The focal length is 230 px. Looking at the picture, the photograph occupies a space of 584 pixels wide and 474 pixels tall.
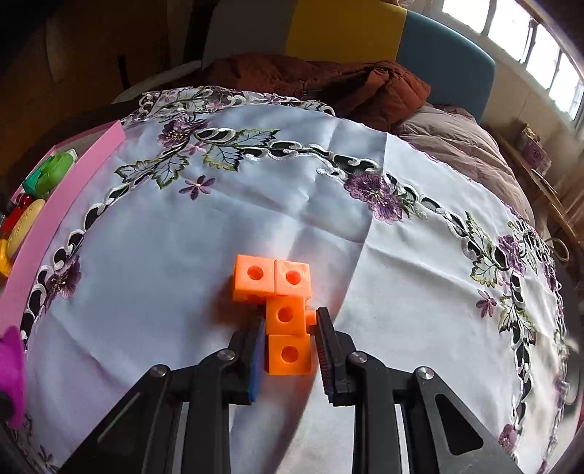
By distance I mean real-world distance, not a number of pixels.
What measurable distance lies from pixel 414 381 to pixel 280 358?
0.061 m

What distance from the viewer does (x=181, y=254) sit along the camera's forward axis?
0.435ft

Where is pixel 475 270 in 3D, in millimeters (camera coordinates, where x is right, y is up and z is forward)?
(175, -14, 158)

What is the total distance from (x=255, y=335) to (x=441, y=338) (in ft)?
0.420

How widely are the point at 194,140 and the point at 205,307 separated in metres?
0.182

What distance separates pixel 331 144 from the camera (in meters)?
0.221

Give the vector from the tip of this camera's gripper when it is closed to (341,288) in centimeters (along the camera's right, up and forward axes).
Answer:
(3.1, 1.6, 0.7)

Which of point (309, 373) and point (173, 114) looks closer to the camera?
point (309, 373)

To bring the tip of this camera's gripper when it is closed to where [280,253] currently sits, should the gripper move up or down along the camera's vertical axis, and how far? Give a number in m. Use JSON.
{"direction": "up", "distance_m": 0.037}

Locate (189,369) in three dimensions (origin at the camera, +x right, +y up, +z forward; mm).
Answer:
(-39, -44, 72)

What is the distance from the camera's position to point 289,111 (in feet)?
0.853

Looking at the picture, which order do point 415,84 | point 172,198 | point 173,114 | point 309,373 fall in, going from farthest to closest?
point 415,84
point 173,114
point 172,198
point 309,373

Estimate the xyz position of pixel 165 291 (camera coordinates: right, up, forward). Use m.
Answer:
(-0.075, -0.021, 0.119)

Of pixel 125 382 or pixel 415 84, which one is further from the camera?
pixel 415 84

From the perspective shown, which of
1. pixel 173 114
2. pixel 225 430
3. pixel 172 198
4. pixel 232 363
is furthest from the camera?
pixel 173 114

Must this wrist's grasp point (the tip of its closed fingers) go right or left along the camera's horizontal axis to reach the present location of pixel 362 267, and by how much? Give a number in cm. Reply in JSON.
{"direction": "right", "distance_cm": 4.7}

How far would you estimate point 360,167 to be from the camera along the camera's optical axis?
20.4cm

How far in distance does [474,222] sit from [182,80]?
102.7 cm

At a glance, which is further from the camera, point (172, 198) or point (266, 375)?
point (172, 198)

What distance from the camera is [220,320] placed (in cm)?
11.6

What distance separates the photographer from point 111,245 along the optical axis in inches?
4.96

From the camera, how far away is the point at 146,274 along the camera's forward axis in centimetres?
12.2

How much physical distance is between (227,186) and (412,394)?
0.582ft

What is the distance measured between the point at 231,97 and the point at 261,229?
0.250 metres

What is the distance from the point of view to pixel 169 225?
142 millimetres

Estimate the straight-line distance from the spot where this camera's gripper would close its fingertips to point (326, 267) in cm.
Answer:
3.9

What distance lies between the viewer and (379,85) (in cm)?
36.6
